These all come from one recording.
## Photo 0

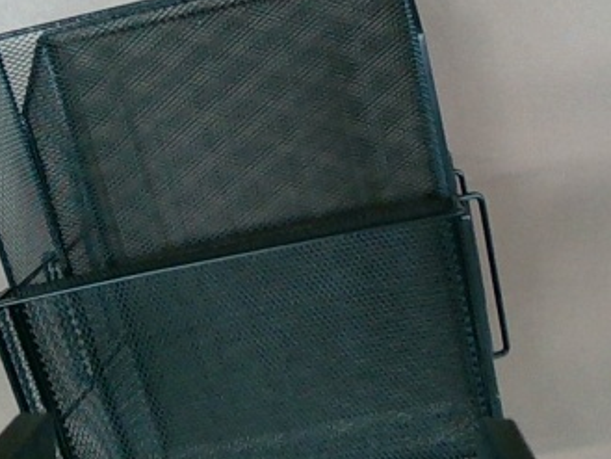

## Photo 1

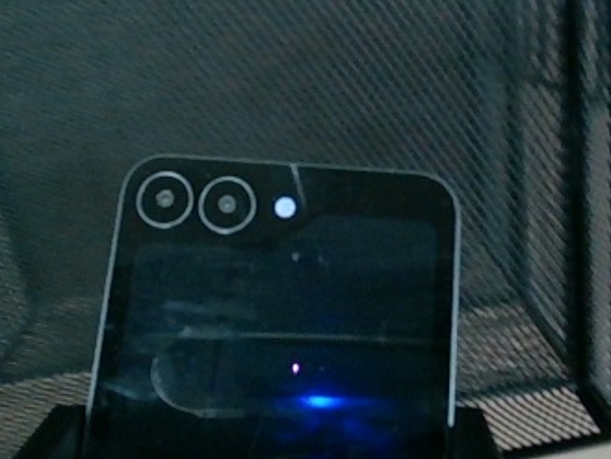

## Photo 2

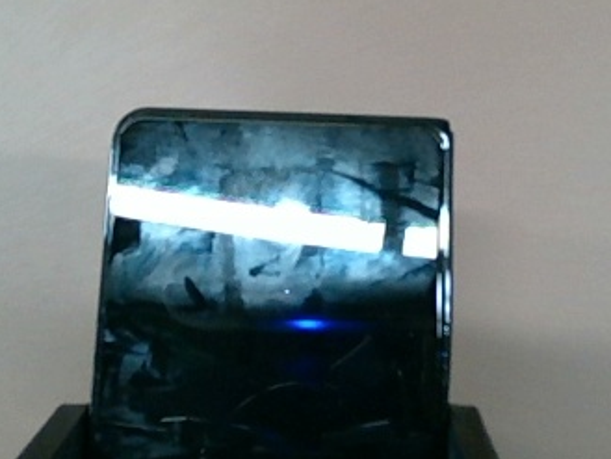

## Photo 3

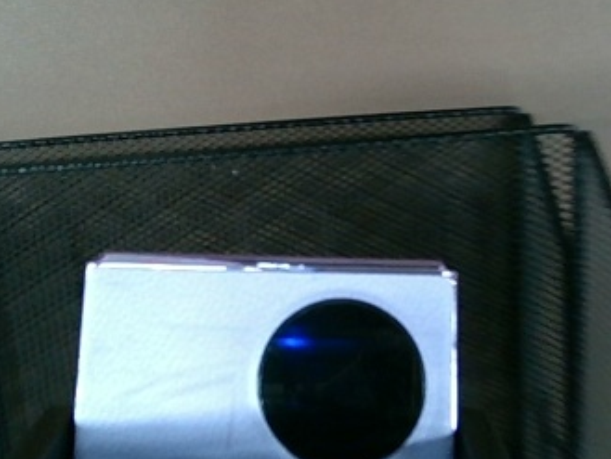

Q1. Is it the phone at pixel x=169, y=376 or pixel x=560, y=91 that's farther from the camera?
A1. I'd go with pixel x=560, y=91.

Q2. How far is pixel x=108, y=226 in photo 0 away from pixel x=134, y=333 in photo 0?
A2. 8.3 cm or so.

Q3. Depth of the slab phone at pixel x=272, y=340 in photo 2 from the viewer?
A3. That's 15.2 cm.

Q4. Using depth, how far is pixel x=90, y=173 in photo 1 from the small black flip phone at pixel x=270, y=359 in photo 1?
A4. That's roughly 23.1 cm.

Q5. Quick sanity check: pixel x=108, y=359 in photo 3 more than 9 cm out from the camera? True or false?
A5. True

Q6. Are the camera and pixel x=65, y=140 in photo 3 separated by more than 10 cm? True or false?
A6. True

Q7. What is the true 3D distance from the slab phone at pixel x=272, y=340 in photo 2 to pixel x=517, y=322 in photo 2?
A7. Roughly 12.2 cm in a straight line.

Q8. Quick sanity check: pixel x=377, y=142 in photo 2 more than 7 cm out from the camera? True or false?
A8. True

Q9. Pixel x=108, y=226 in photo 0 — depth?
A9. Maybe 51.2 cm.

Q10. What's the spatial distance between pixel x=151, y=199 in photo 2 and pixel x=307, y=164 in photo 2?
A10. Approximately 3.4 cm.

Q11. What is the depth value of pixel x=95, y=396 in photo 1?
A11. Estimated at 15.0 cm.

